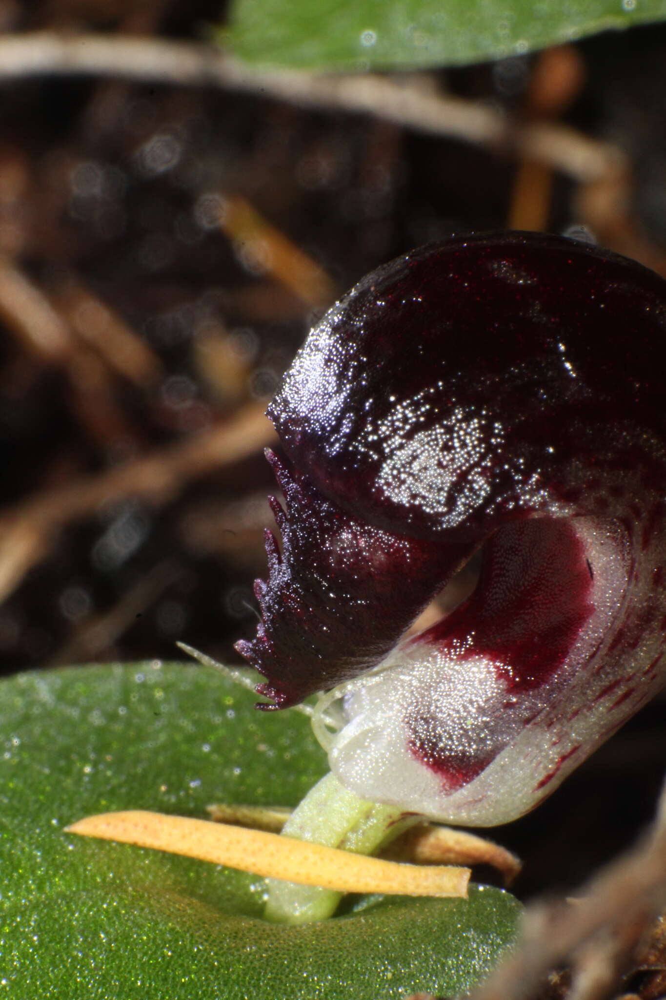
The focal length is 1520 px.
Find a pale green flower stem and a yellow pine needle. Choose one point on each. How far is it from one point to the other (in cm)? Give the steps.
Pale green flower stem: pixel (331, 830), depth: about 4.2 cm
Yellow pine needle: pixel (272, 855), depth: about 4.1 cm
Gap in the image plane: about 0.2 cm
Depth gap = 4.2 - 4.1 = 0.1 cm
Distance = sqrt(gap in the image plane^2 + depth gap^2) = sqrt(0.2^2 + 0.1^2) = 0.2 cm
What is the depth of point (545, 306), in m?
0.036
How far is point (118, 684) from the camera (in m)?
0.047
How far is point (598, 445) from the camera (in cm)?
3.6
